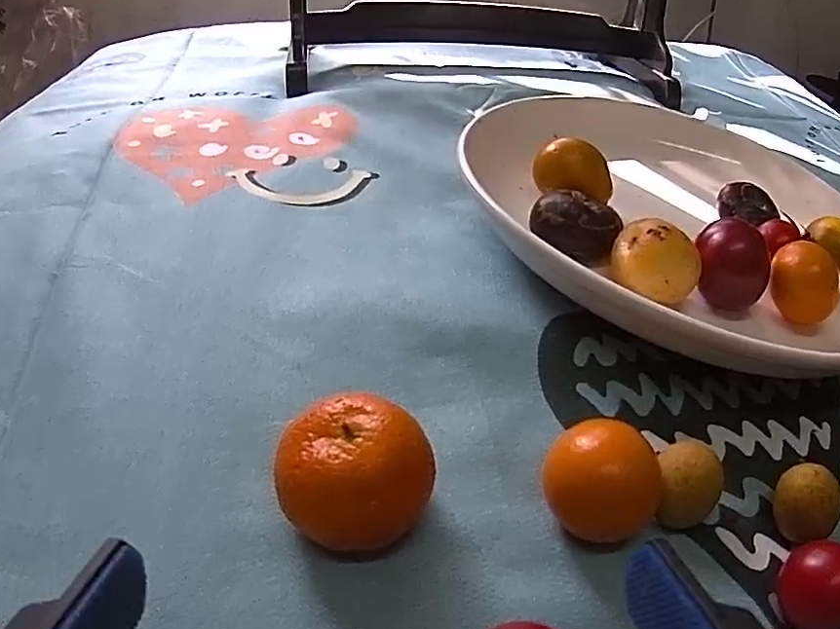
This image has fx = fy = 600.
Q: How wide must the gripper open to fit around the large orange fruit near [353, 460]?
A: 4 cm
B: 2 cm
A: A
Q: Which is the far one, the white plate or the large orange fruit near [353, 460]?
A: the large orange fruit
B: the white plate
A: B
